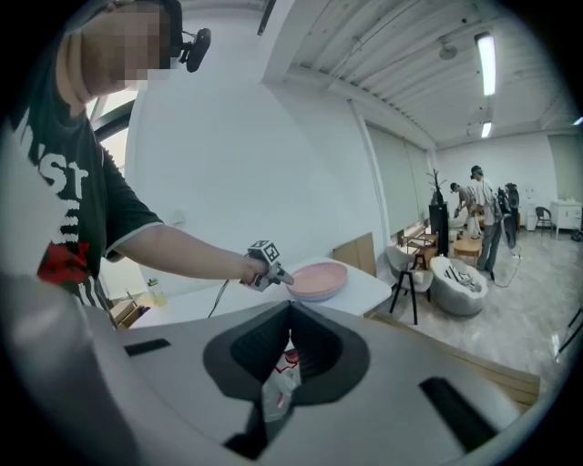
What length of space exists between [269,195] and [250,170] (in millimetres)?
218

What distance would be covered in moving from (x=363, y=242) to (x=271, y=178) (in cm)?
104.8

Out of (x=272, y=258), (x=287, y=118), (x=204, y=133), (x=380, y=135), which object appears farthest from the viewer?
(x=380, y=135)

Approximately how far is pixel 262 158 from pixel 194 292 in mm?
1026

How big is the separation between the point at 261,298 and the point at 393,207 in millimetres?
2243

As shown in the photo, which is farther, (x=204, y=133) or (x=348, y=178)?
(x=348, y=178)

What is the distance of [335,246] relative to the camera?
1201 mm

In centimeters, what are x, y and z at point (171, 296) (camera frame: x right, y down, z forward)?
(-83.4, 41.9, 70.6)

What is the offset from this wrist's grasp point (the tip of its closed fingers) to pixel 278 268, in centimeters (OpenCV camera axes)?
(-4.6, 5.8, 34.3)

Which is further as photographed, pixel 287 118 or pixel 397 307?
pixel 397 307

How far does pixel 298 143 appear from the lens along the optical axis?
1019 millimetres

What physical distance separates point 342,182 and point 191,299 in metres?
1.456

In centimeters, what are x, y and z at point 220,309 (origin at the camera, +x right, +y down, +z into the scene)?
(-31.6, 32.4, 50.9)

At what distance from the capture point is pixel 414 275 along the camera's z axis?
1.209 meters

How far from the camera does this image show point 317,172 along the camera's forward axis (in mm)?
1098

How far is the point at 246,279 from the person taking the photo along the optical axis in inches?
15.36

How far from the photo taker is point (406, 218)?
6.726 ft

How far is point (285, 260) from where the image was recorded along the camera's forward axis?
102.0cm

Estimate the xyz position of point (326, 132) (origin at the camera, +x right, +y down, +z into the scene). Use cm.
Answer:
(30.8, -98.2, 112.6)

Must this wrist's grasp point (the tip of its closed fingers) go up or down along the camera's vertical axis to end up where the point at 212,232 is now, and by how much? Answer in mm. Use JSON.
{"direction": "up", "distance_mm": 67}

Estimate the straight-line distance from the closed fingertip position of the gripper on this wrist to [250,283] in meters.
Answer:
0.334

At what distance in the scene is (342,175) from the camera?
3.952 ft

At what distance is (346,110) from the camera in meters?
1.237

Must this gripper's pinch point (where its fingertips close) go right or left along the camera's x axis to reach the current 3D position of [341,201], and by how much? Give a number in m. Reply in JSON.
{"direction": "right", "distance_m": 0.435}

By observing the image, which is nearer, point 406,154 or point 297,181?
point 297,181

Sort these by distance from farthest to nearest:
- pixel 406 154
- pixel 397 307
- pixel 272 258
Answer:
1. pixel 406 154
2. pixel 397 307
3. pixel 272 258

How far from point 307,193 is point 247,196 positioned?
46.4 centimetres
